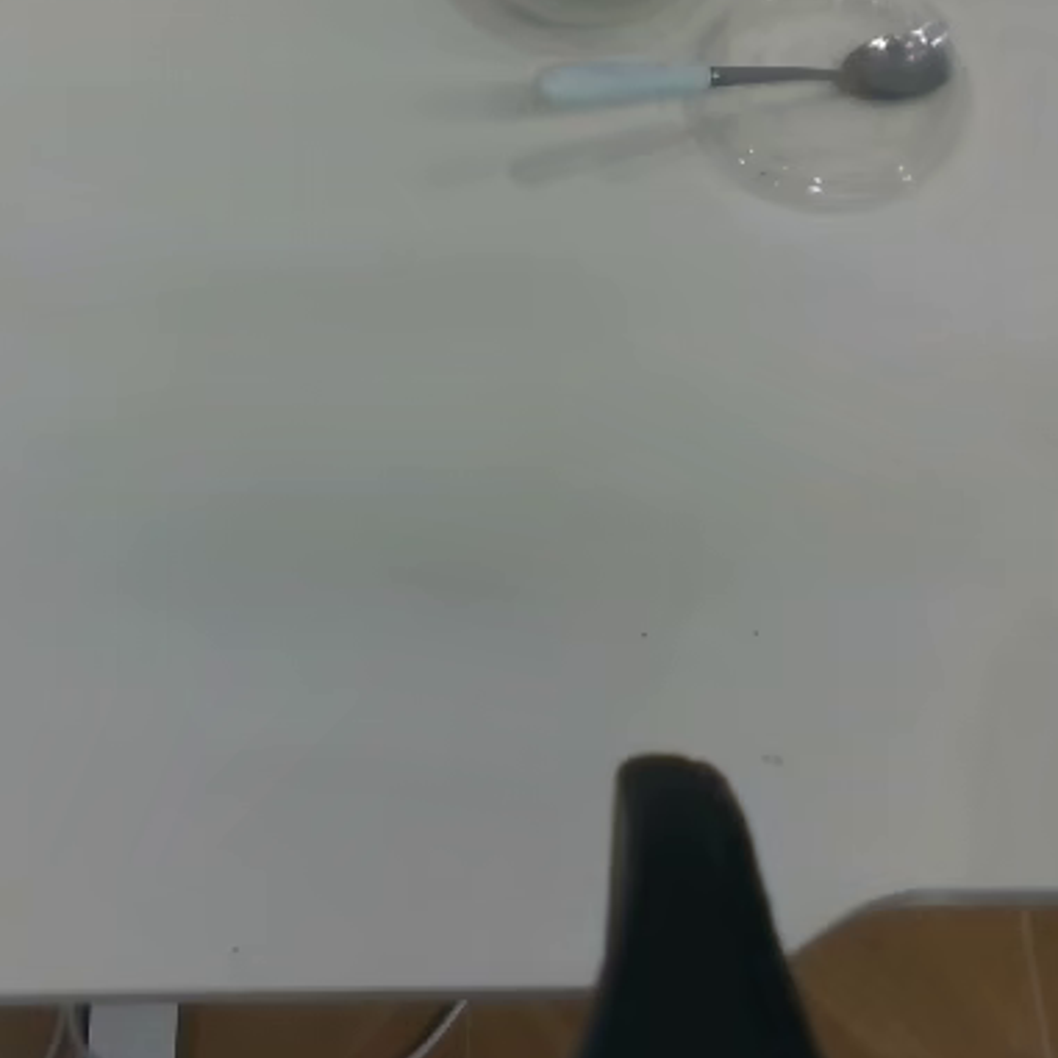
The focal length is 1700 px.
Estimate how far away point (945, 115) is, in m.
0.555
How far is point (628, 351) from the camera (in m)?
0.520
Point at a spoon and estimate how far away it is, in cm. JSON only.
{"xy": [903, 65], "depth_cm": 55.8}
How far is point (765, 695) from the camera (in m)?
0.473
